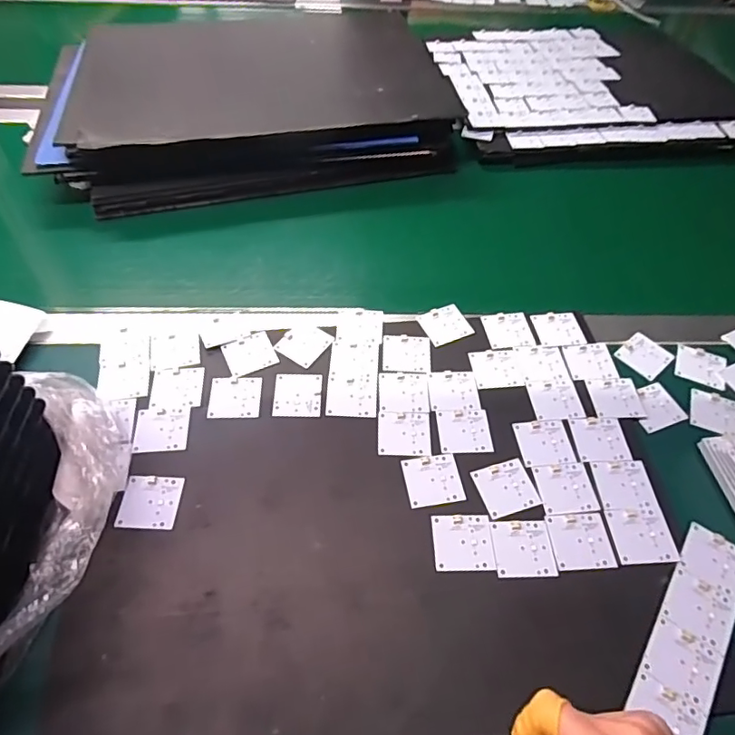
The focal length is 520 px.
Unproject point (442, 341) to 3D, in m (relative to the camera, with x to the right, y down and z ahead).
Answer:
(0.077, -0.027, 0.537)

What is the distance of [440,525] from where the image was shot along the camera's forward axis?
426mm

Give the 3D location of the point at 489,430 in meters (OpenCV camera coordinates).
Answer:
(0.112, 0.058, 0.478)

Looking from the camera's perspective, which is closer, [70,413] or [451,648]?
[451,648]

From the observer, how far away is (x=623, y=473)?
45.7 cm

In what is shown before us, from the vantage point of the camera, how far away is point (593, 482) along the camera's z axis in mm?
452

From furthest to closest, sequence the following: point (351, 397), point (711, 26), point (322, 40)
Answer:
point (711, 26) → point (322, 40) → point (351, 397)

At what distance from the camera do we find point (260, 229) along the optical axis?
64.5cm

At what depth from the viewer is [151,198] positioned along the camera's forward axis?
64.3 centimetres

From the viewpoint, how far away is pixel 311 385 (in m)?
0.499

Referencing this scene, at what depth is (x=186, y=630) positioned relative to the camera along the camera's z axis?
377mm

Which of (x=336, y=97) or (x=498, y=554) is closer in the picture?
(x=498, y=554)

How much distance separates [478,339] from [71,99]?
1.978ft

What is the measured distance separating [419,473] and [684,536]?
0.715 feet

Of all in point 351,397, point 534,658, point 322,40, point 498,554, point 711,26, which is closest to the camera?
point 534,658

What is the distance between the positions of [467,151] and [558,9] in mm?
630

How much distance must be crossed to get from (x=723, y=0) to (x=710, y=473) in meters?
1.228

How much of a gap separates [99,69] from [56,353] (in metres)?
0.470

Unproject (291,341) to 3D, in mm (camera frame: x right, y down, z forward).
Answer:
(-77, -27, 528)

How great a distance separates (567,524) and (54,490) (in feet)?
1.350

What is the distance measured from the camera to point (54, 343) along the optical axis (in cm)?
51.6

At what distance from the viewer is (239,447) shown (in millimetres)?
460
